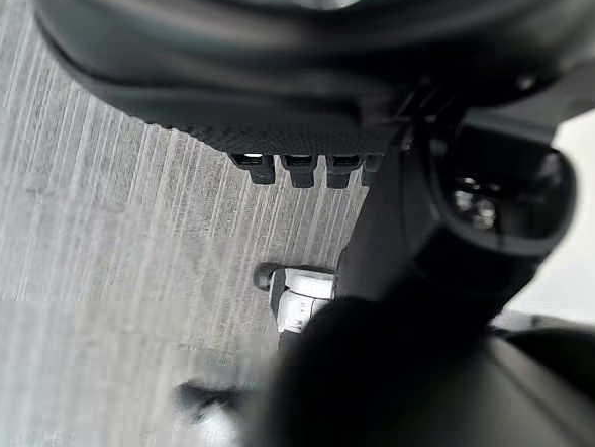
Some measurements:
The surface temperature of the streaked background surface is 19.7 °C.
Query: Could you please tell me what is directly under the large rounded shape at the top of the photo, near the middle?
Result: A row of small dark tabs sits directly under the large rounded shape.
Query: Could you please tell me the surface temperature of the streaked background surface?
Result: The surface temperature of the streaked background surface is 19.7 °C.
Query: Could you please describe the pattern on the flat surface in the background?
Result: It has fine, roughly parallel light and dark streaks, like wood grain.
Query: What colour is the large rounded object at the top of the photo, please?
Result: Black
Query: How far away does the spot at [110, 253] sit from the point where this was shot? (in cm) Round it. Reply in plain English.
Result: It's about 62 centimeters away.
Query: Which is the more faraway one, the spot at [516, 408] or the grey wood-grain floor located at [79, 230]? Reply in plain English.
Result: That's the grey wood-grain floor located at [79, 230].
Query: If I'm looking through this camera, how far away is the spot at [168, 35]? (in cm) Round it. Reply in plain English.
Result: Estimated at 5 centimeters.
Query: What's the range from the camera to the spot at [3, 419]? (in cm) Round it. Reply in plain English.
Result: Approximately 64 centimeters.
